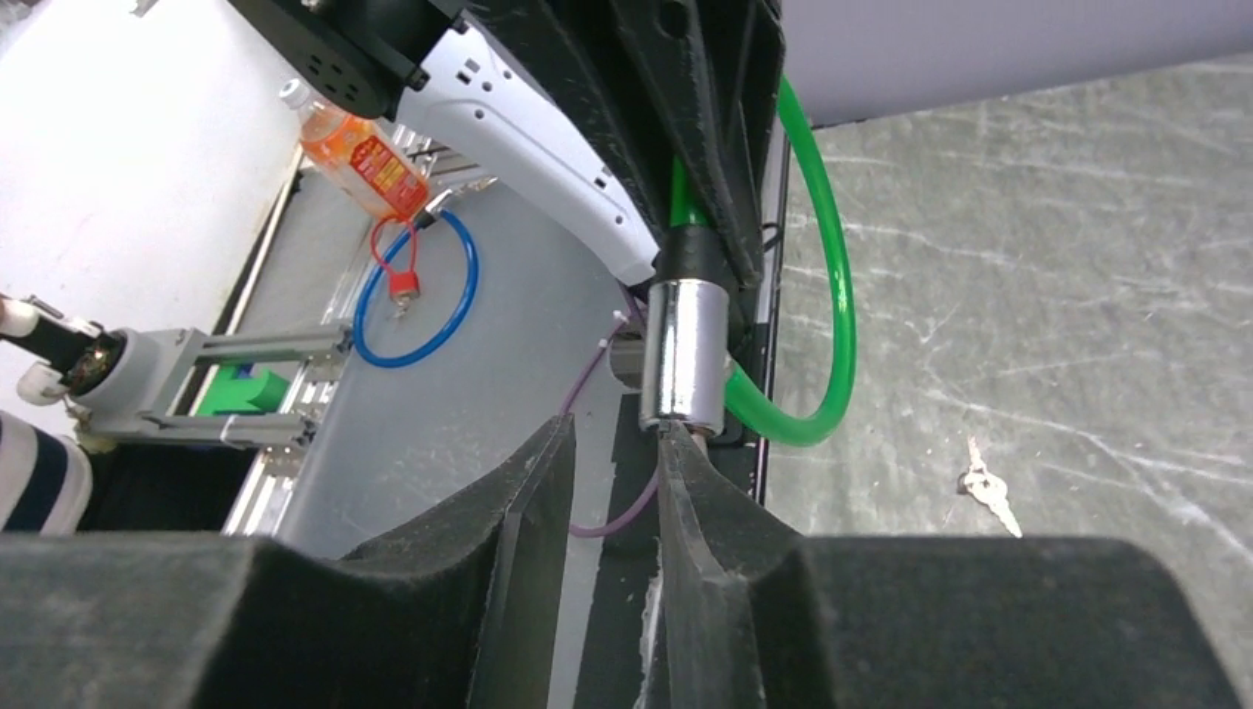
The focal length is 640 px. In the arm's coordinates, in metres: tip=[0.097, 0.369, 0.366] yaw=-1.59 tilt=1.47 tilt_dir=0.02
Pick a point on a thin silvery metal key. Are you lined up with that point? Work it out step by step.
Thin silvery metal key: at (984, 486)
Going straight down, the gripper lands at: (825, 659)
Gap right in the image: about 0.124 m
Gap up in the image: about 0.100 m
Image right, in the arm's axes = (cos(yaw), sin(yaw)) = (cos(-1.59), sin(-1.59)) = (-0.019, -1.000)
Image up, in the arm's axes = (-sin(yaw), cos(yaw)) = (1.000, -0.019)
Move = gap right * image right + gap up * image up = 0.124 * (-0.019, -1.000) + 0.100 * (1.000, -0.019) = (0.098, -0.126) m
Target = tip + move = (0.097, 0.369) + (0.098, -0.126) = (0.195, 0.243) m
Length of the move = sqrt(0.098^2 + (-0.126)^2) = 0.160 m
Lined up (within 0.02 m)? 0.160 >= 0.02, so no
